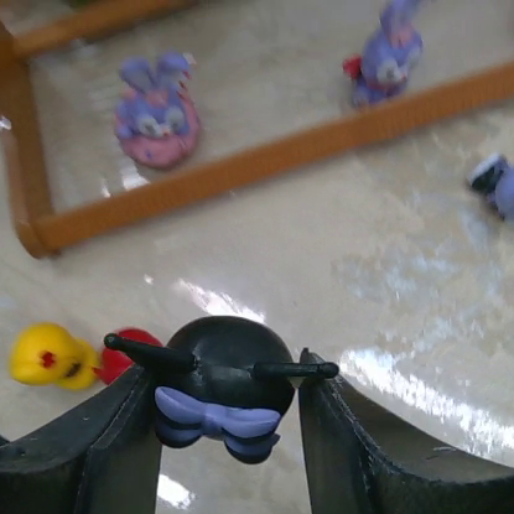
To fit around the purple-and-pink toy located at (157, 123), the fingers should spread 0.050 metres.
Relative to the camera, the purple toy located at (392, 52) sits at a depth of 0.277 metres.
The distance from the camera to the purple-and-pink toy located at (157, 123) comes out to 0.294 metres.
